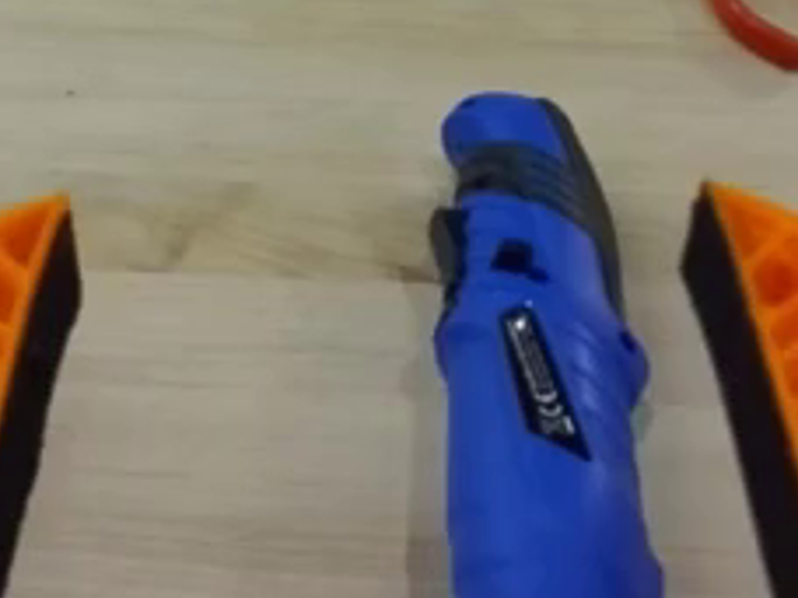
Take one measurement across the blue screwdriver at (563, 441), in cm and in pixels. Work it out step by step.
Real size ≈ 4.4 cm
Opposite edges: (450, 450), (631, 437)
Size in pixels = √((631 - 450)² + (450 - 437)²) = 181 px
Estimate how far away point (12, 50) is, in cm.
50.4
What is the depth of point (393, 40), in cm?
50.6
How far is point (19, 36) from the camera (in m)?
0.510
